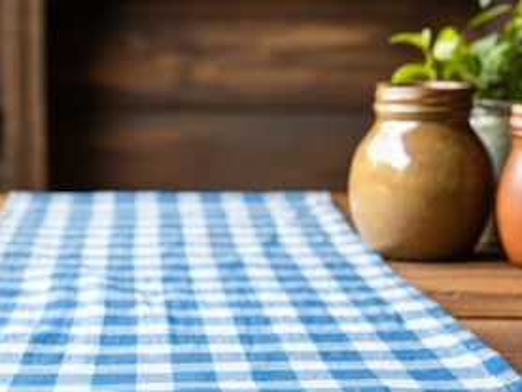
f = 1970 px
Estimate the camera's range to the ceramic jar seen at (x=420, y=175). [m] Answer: 1.74 m.
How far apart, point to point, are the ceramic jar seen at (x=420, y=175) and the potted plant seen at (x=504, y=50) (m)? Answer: 0.16 m.
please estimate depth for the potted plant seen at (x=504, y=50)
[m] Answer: 1.81 m.
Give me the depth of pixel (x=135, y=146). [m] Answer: 3.27 m.
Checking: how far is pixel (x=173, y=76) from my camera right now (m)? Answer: 3.24 m.
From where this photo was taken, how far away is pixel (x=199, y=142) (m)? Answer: 3.28 m.
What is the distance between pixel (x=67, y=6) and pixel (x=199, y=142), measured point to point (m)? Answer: 0.32 m.
